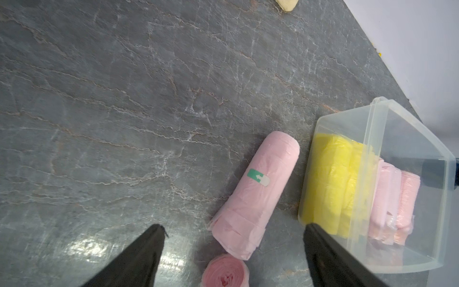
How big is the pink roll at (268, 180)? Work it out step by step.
Physical span ≈ 14.1 cm
Edges: (224, 248), (295, 140)
Apparent span = √((295 - 224)² + (248 - 140)²) = 129 px
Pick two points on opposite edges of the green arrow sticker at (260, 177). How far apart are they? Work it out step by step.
Physical span ≈ 2.7 cm
Edges: (248, 171), (269, 183)
Apparent span = √((269 - 248)² + (183 - 171)²) = 24 px
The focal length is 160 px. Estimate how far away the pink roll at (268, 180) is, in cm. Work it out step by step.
Distance from the camera = focal length × physical span / apparent span = 160 × 14.1 / 129 = 17.5 cm
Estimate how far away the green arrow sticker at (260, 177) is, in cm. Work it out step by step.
Distance from the camera = focal length × physical span / apparent span = 160 × 2.7 / 24 = 18.0 cm
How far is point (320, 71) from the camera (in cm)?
28.4
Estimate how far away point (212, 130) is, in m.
0.200
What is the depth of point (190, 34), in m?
0.188
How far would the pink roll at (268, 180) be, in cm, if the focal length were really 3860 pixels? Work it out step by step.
Distance from the camera = focal length × physical span / apparent span = 3860 × 14.1 / 129 = 421.9 cm
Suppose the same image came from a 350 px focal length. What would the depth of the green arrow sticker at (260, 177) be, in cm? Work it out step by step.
Distance from the camera = focal length × physical span / apparent span = 350 × 2.7 / 24 = 39.4 cm
